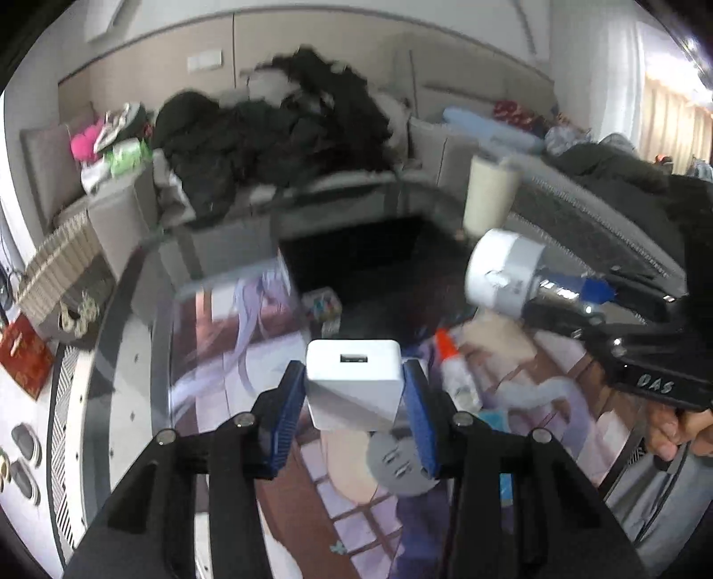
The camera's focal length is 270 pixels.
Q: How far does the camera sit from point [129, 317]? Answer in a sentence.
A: Its depth is about 27.5 cm.
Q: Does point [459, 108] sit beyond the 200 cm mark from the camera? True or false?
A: False
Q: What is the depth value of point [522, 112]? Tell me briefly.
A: Close to 124.8 cm.
